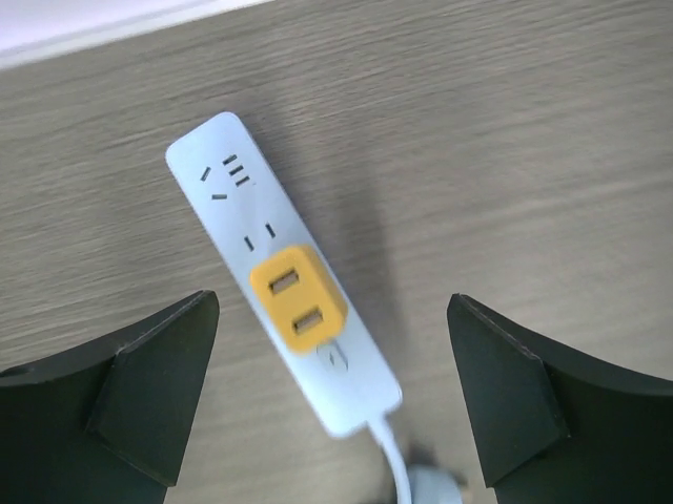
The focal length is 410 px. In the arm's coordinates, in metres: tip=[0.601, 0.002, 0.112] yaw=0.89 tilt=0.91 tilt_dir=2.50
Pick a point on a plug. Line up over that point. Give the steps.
Plug: pixel (297, 299)
Where the gripper would land: (332, 298)
Offset right in the image ~ -0.014 m
Offset up in the image ~ 0.000 m
Image right, in the arm's axes = (cos(yaw), sin(yaw)) = (cos(0.89), sin(0.89)) = (0.629, 0.777)
Image up, in the arm's axes = (-sin(yaw), cos(yaw)) = (-0.777, 0.629)
Move = offset right * image right + offset up * image up = -0.014 * (0.629, 0.777) + 0.000 * (-0.777, 0.629) = (-0.009, -0.011) m
Goal = tip + move = (0.601, 0.002) + (-0.009, -0.011) = (0.592, -0.009) m
Distance to move = sqrt((-0.009)**2 + (-0.011)**2) = 0.014 m
Lined up to begin with (within 0.02 m)? 0.014 < 0.02, so yes
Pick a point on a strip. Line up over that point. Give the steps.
Strip: pixel (222, 189)
Where the gripper would land: (332, 298)
Offset right in the image ~ -0.059 m
Offset up in the image ~ 0.051 m
Image right, in the arm's axes = (cos(yaw), sin(yaw)) = (cos(0.89), sin(0.89)) = (0.629, 0.777)
Image up, in the arm's axes = (-sin(yaw), cos(yaw)) = (-0.777, 0.629)
Move = offset right * image right + offset up * image up = -0.059 * (0.629, 0.777) + 0.051 * (-0.777, 0.629) = (-0.077, -0.014) m
Goal = tip + move = (0.601, 0.002) + (-0.077, -0.014) = (0.524, -0.012) m
Distance to move = sqrt((-0.077)**2 + (-0.014)**2) = 0.078 m
Lined up to begin with (within 0.02 m)? 0.078 >= 0.02, so no
